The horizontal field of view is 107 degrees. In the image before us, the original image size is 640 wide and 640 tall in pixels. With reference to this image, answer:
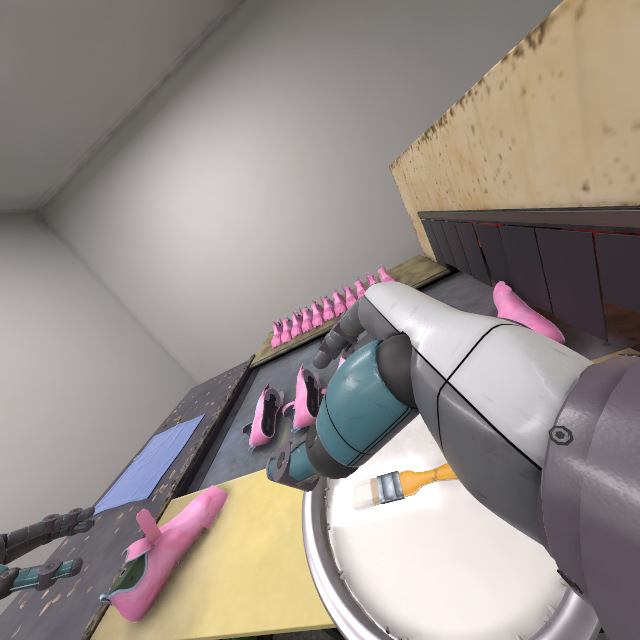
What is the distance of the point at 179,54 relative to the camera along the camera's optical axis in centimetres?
164.9

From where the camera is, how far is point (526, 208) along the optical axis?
399 millimetres

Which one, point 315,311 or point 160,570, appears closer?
point 160,570

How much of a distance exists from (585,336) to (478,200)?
13.51 inches

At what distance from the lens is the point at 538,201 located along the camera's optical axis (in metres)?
0.369

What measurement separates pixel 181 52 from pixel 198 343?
8.021ft

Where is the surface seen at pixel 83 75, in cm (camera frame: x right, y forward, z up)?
(-144.1, 143.2, 148.9)

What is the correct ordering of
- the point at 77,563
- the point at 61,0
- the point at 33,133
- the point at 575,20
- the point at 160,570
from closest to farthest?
the point at 575,20 < the point at 77,563 < the point at 160,570 < the point at 61,0 < the point at 33,133

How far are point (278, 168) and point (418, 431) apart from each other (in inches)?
86.53

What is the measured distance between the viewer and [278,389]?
910 mm

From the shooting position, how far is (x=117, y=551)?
1.930ft

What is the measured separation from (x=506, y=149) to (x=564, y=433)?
1.679 feet

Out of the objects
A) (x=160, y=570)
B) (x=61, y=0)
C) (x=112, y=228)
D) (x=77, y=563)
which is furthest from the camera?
(x=112, y=228)

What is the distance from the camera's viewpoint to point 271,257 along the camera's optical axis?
89.03 inches

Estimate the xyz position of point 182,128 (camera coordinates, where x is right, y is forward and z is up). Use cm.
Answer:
(-110.4, 188.8, 153.8)

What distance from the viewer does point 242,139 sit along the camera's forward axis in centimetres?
188.9

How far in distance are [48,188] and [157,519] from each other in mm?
2962

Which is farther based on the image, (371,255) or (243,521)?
(371,255)

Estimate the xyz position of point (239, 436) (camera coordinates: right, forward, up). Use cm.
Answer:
(-26.8, 78.2, -38.7)

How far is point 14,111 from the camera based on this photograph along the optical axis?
4.586 ft

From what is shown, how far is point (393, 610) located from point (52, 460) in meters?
2.510

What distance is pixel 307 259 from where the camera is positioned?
2244 mm
